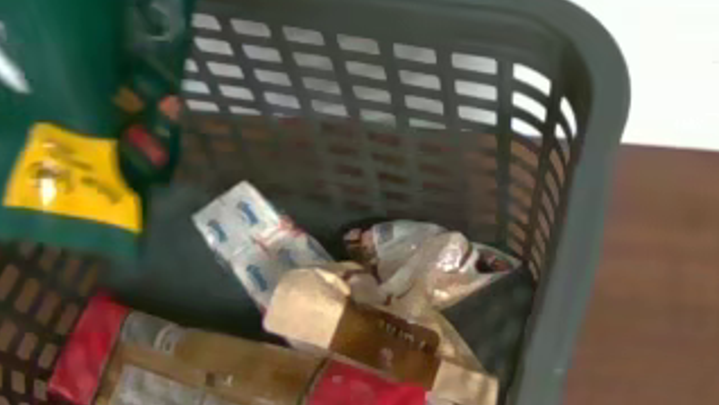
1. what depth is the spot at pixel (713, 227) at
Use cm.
59.3 cm
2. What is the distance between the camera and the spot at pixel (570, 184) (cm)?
33.2 cm
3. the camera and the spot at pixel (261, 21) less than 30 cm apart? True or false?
false
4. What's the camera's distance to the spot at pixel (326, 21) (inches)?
17.5 in
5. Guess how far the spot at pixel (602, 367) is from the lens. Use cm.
55.4 cm
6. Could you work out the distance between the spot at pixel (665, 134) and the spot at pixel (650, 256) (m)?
0.116 m
